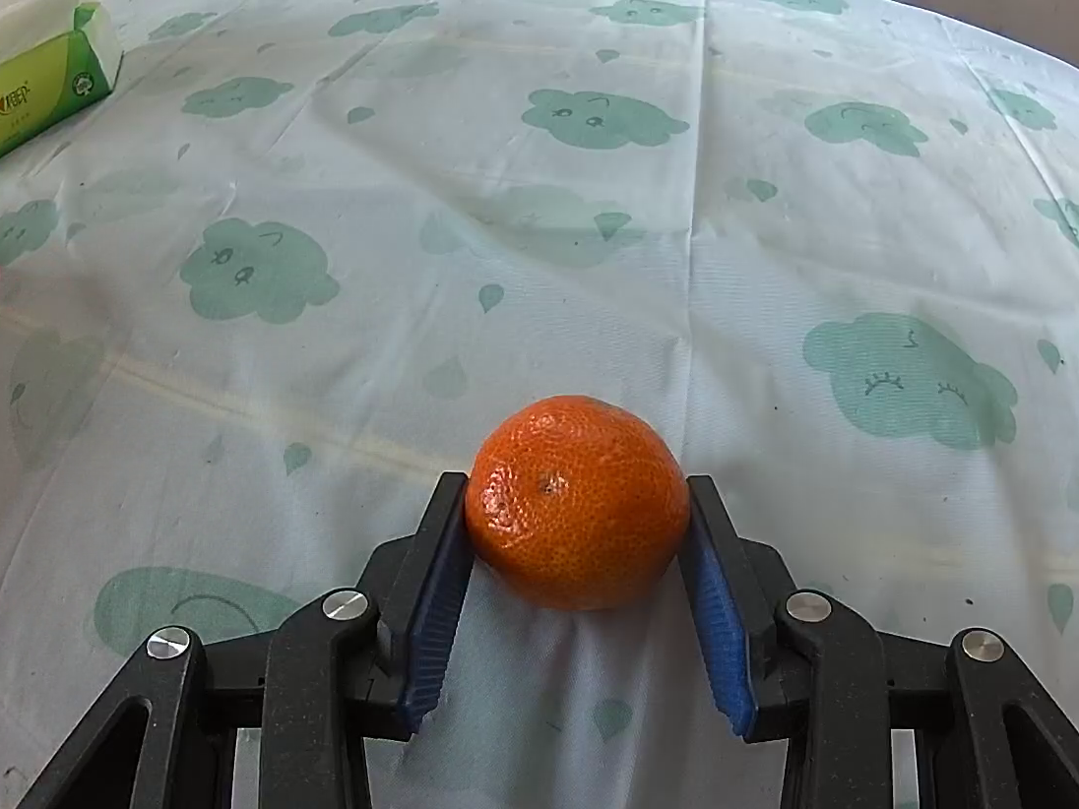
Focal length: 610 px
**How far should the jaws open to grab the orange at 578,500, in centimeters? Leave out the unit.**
3.9

